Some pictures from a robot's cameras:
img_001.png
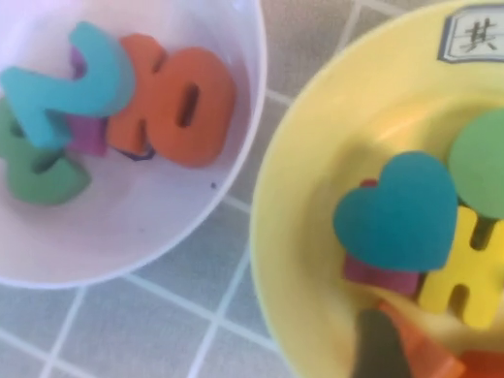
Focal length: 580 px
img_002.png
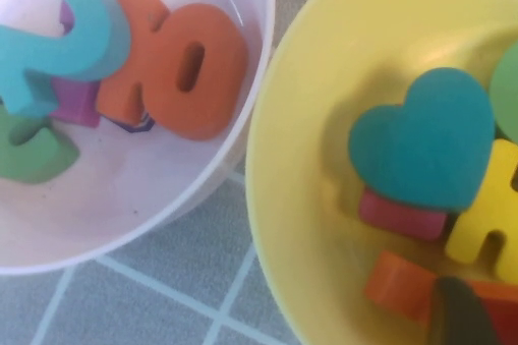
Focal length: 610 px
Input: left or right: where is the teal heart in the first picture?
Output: right
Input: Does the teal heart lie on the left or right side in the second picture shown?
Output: right
